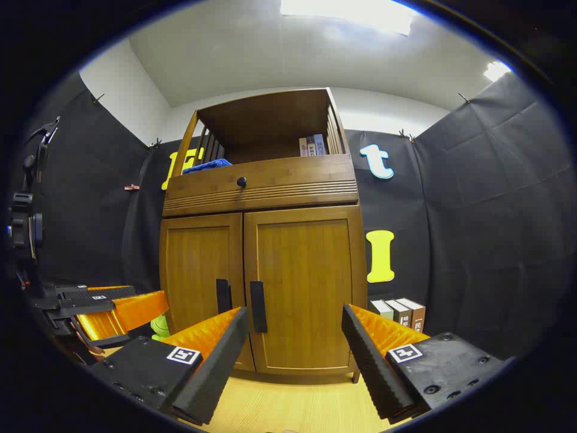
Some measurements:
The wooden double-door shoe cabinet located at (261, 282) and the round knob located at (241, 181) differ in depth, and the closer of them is the wooden double-door shoe cabinet.
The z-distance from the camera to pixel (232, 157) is 973 mm.
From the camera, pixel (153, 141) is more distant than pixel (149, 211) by 207 mm.
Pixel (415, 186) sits 1012 mm from the camera.
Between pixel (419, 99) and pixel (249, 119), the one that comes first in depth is pixel (249, 119).
